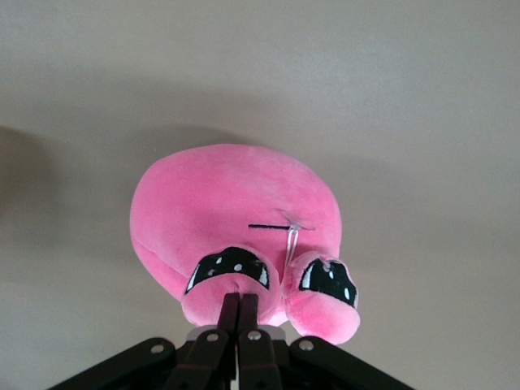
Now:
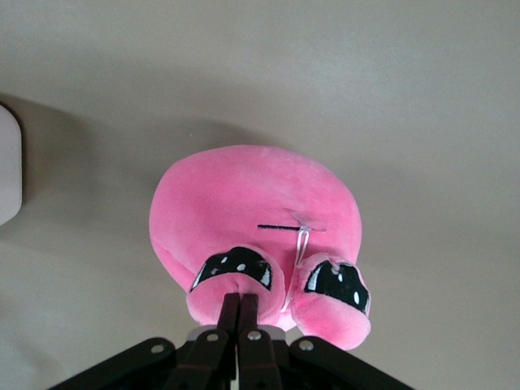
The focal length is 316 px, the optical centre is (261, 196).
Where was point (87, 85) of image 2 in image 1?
[42, 101]
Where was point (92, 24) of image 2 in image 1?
[41, 37]
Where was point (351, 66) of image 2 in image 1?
[319, 67]
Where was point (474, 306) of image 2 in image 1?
[470, 316]
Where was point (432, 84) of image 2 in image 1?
[407, 82]
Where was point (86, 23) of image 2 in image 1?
[35, 35]
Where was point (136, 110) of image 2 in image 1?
[95, 126]
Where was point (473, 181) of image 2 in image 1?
[459, 183]
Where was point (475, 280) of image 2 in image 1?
[470, 288]
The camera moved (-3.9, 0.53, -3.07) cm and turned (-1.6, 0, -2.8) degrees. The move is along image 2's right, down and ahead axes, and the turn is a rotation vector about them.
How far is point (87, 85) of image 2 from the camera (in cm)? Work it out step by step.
In image 1: (42, 101)
Lens distortion: small
Without the rotation = (42, 101) rotated by (1.6, 0, 2.8) degrees = (45, 81)
Shift in x = 45 - 87 = -42 px
Pixels from centre = 45 - 261 = -216 px
Depth = (focal length * move right - pixels from centre * move ahead) / shift = (316 * (-3.9) - (-216) * (-3.07)) / (-42) = (-1232.4 - 663.12) / (-42) = -1895.52 / (-42) = 45.1 cm
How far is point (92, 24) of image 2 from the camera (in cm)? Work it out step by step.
In image 1: (41, 37)
Lens distortion: small
Without the rotation = (41, 37) rotated by (1.6, 0, 2.8) degrees = (46, 15)
Shift in x = 46 - 92 = -46 px
Pixels from centre = 46 - 261 = -215 px
Depth = (focal length * move right - pixels from centre * move ahead) / shift = (316 * (-3.9) - (-215) * (-3.07)) / (-46) = (-1232.4 - 660.05) / (-46) = -1892.45 / (-46) = 41.1 cm
